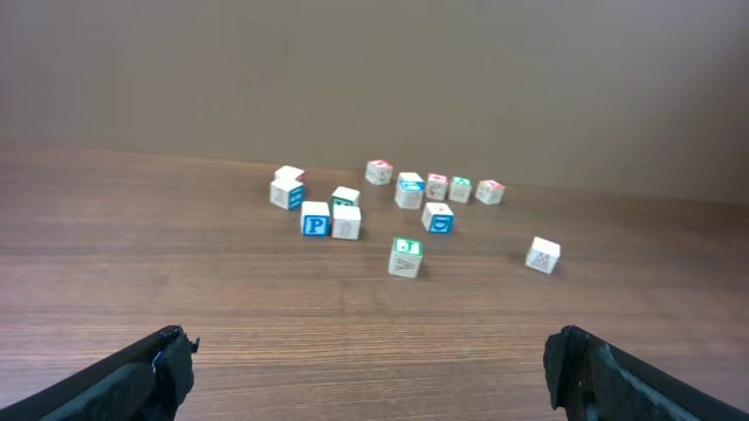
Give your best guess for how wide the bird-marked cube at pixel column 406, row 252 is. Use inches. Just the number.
1.2
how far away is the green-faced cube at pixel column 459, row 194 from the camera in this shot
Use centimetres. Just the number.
59.8
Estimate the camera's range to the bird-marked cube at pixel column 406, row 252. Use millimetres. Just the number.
400
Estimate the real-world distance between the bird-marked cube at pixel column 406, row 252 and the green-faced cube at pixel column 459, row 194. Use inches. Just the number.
9.1
